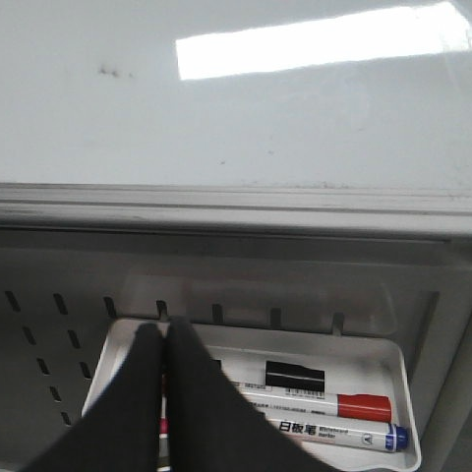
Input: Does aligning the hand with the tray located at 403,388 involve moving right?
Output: Yes
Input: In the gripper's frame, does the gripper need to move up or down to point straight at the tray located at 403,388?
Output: Down
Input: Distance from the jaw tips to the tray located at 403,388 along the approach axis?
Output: 5.7 in
